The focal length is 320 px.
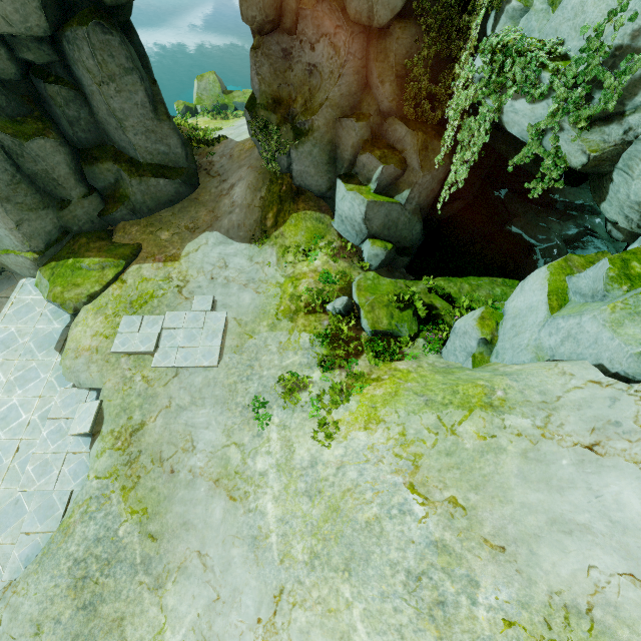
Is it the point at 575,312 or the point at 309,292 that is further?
the point at 309,292

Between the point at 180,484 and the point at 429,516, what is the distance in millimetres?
7406

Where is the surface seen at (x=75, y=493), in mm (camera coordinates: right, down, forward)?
(-7694, 5429, 10070)

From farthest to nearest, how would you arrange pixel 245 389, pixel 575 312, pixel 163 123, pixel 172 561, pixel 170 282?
pixel 163 123 → pixel 170 282 → pixel 245 389 → pixel 172 561 → pixel 575 312

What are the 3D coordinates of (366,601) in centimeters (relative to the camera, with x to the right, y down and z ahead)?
(89, 550, 628)

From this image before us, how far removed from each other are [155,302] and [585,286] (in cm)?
1407

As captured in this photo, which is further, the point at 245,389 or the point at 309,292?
the point at 309,292

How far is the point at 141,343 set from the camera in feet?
39.5

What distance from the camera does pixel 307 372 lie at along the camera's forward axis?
1155 cm

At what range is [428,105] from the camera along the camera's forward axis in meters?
10.6

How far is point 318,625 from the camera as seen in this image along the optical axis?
654cm

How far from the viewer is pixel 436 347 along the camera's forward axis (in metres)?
11.5

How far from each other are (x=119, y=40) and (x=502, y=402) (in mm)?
17927

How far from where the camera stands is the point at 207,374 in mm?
11695

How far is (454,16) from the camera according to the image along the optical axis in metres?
9.70

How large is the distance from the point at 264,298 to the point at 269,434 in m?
5.57

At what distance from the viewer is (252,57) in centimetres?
1216

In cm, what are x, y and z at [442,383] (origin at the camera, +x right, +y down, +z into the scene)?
(300, 154, 791)

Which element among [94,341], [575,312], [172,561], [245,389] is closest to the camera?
[575,312]

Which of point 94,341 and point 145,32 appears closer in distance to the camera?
point 94,341

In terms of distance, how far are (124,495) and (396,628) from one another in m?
8.27

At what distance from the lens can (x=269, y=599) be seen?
7.44 meters

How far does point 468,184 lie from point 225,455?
14.3 metres
